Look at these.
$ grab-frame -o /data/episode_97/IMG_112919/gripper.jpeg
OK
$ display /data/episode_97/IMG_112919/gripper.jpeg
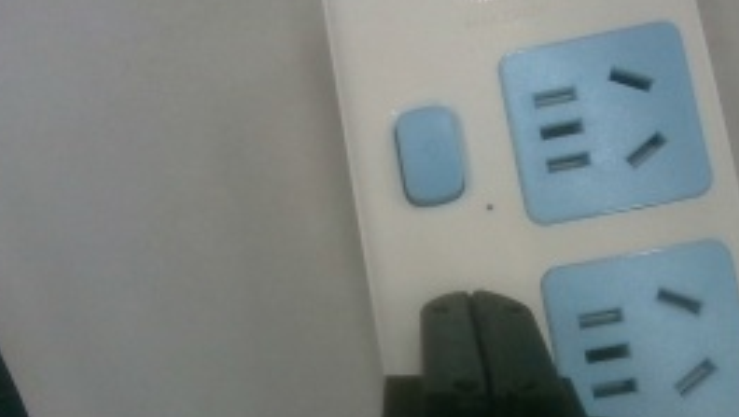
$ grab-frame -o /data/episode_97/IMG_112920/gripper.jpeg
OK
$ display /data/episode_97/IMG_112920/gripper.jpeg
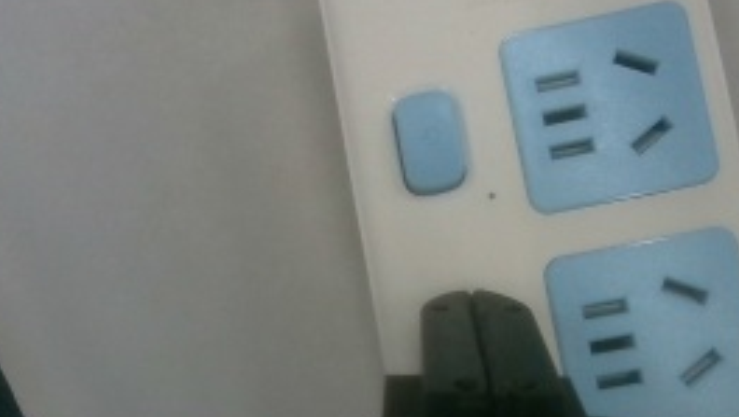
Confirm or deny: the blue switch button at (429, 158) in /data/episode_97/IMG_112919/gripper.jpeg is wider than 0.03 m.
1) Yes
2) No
2) No
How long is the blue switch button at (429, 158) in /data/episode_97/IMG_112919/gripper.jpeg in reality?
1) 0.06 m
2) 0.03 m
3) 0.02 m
3) 0.02 m
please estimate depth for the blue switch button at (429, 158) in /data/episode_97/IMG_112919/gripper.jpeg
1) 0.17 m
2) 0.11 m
2) 0.11 m
